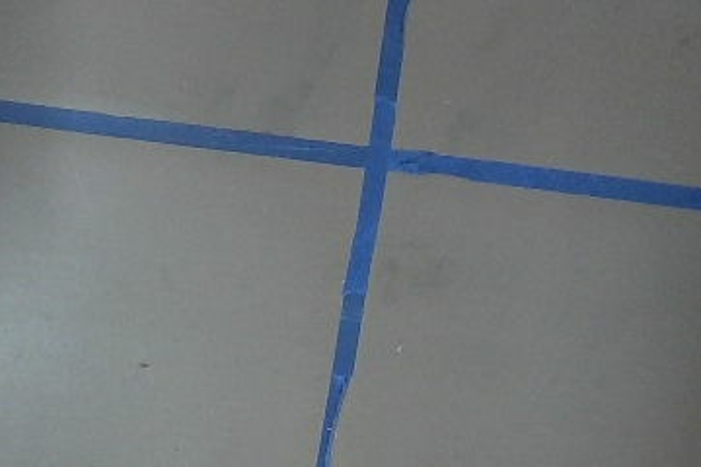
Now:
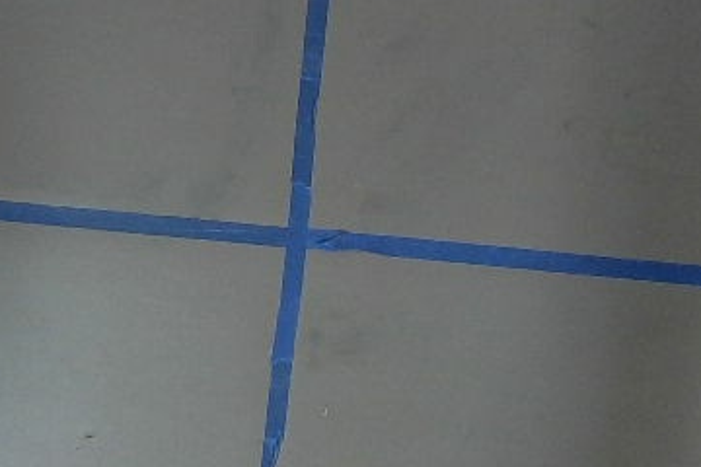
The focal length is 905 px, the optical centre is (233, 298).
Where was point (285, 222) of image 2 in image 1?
[366, 141]
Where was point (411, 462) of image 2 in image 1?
[490, 406]
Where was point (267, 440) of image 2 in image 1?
[335, 377]
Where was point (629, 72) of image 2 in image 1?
out of view
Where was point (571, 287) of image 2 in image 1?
[676, 222]
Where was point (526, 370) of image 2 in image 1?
[621, 312]
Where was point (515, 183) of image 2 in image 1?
[621, 106]
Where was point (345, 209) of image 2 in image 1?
[432, 128]
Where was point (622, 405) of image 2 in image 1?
out of view
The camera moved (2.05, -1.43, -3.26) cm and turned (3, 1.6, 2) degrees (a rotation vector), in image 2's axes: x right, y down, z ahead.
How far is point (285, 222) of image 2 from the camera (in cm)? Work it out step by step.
In image 1: (366, 141)
Lens distortion: small
Without the rotation = (366, 141) rotated by (-3, -1.6, -2) degrees = (335, 186)
Disparity in x = 335 − 285 = 50 px
Pixels from centre = 335 − 233 = 102 px
Depth = (focal length × move right − pixels from centre × move ahead) ÷ disparity = (905 × 2.05 − 102 × (-3.26)) ÷ 50 = (1855.25 − (-332.52)) ÷ 50 = 2187.77 ÷ 50 = 43.8 cm
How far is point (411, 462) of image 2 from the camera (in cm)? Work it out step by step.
In image 1: (490, 406)
Lens distortion: small
Without the rotation = (490, 406) rotated by (-3, -1.6, -2) degrees = (469, 445)
Disparity in x = 469 − 411 = 58 px
Pixels from centre = 469 − 233 = 236 px
Depth = (focal length × move right − pixels from centre × move ahead) ÷ disparity = (905 × 2.05 − 236 × (-3.26)) ÷ 58 = (1855.25 − (-769.36)) ÷ 58 = 2624.61 ÷ 58 = 45.3 cm
